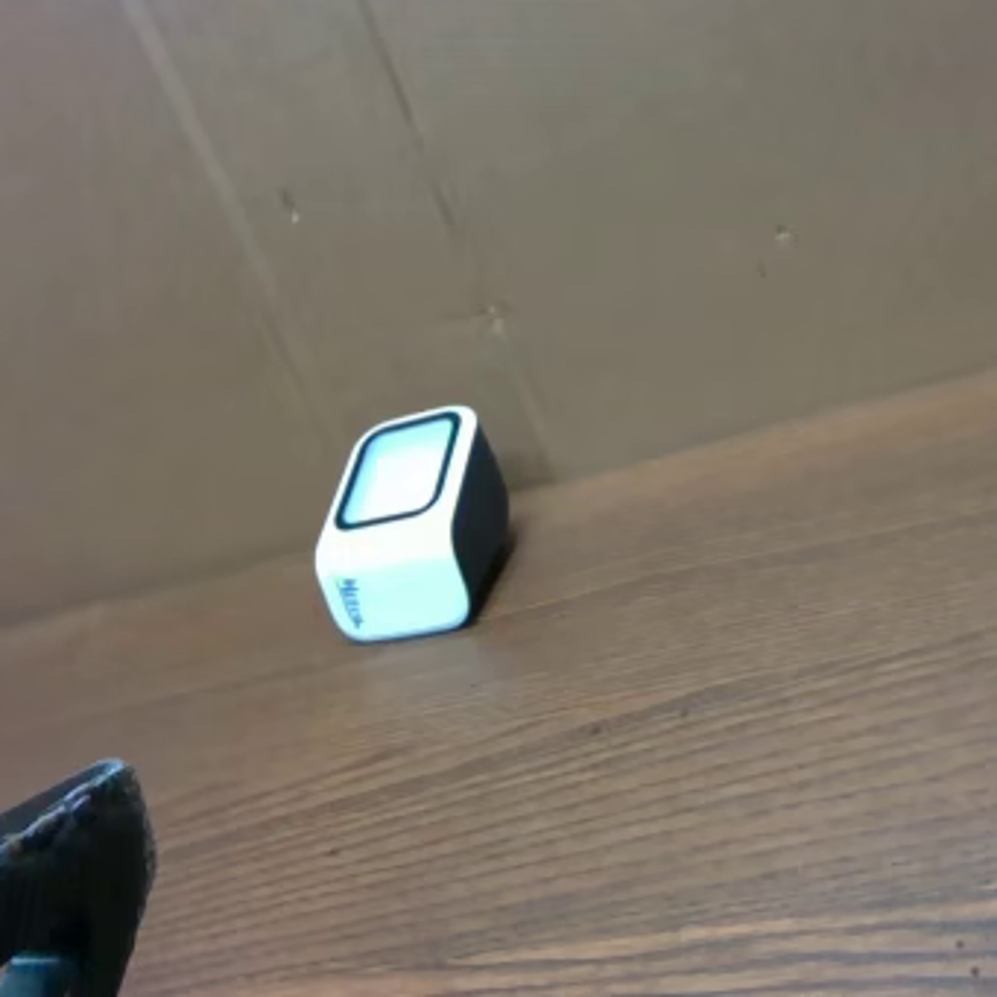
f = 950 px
Q: Let me know the depth of the white barcode scanner.
(A) 42 inches
(B) 20 inches
A: B
Q: Compared with the jaws, is the white barcode scanner on the left or the right?
(A) left
(B) right
A: A
